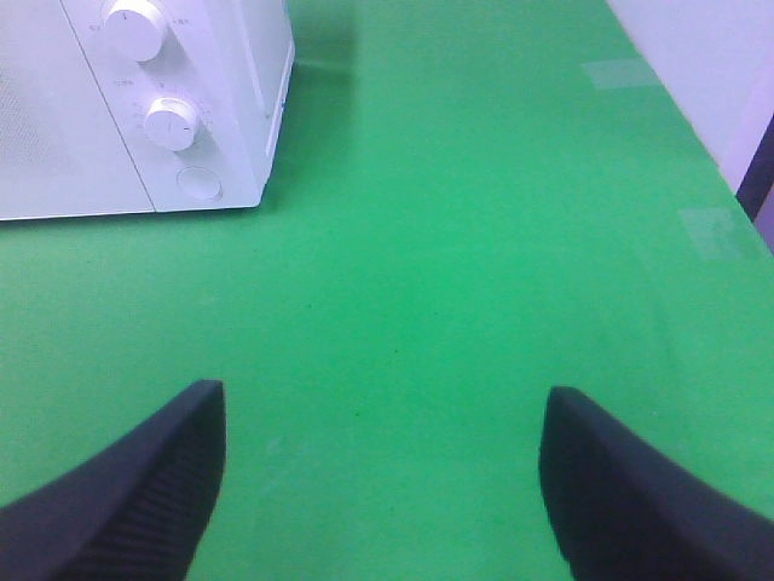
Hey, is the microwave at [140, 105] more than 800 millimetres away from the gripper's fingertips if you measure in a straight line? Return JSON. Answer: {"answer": false}
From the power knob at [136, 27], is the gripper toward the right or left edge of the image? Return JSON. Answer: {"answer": "right"}
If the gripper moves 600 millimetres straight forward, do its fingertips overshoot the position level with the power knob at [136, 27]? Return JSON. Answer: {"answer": true}
